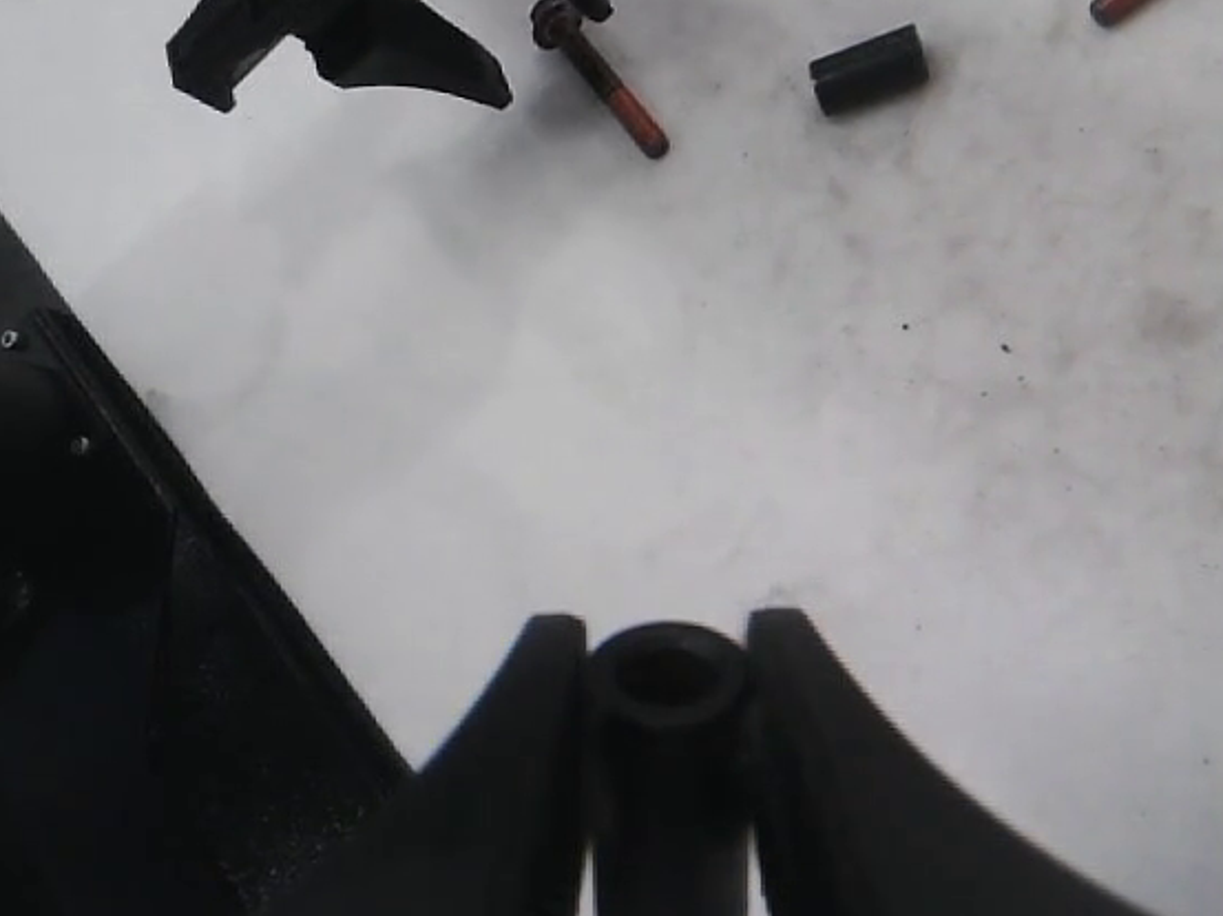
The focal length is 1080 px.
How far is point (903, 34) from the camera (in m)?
0.328
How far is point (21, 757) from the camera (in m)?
0.413
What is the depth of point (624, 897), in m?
0.112
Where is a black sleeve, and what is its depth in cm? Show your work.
Location: (664, 804)
Endpoints: (589, 795), (748, 795)
Span in the image = 748 - 589 = 159 px
True span ~ 1.6 cm
Depth = focal length * true span / span in the image = 1080 * 1.6 / 159 = 10.9 cm
